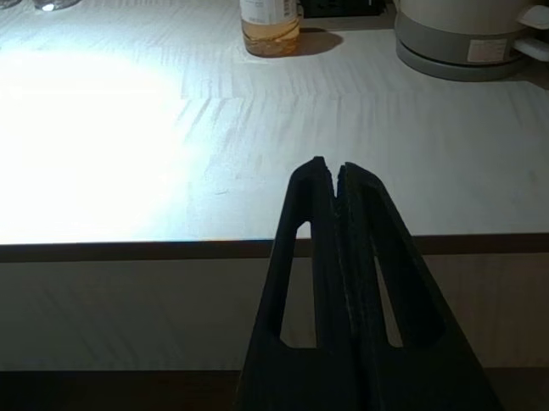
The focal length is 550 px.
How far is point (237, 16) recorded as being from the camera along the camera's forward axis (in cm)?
69.3

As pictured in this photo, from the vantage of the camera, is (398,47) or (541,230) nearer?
(541,230)

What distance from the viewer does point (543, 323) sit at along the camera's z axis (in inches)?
17.81

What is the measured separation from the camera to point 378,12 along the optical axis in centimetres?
67.1

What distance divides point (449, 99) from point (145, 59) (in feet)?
1.095

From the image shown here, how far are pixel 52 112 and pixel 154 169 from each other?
15.5 cm

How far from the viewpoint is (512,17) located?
48.9 centimetres

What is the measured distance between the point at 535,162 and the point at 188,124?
0.999 feet

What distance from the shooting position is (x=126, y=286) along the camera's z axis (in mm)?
428

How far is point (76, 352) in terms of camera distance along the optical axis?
0.484 m

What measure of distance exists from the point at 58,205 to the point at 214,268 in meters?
0.135

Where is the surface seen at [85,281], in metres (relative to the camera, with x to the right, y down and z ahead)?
(-0.145, 0.058, 0.426)

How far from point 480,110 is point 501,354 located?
0.727ft

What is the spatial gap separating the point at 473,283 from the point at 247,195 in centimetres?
18.9

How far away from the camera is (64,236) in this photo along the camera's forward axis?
0.409 meters

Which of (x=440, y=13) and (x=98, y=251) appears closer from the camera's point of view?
(x=98, y=251)

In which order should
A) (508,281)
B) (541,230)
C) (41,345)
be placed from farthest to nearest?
(41,345)
(508,281)
(541,230)

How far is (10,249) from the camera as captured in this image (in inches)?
16.09

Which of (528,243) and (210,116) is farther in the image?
(210,116)

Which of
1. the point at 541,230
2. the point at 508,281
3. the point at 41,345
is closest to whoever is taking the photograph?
the point at 541,230

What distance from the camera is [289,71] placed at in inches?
22.64

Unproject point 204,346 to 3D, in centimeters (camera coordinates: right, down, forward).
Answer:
(-6.0, 12.2, 47.7)

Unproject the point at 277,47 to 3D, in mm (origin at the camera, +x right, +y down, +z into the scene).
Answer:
(4, -173, 595)
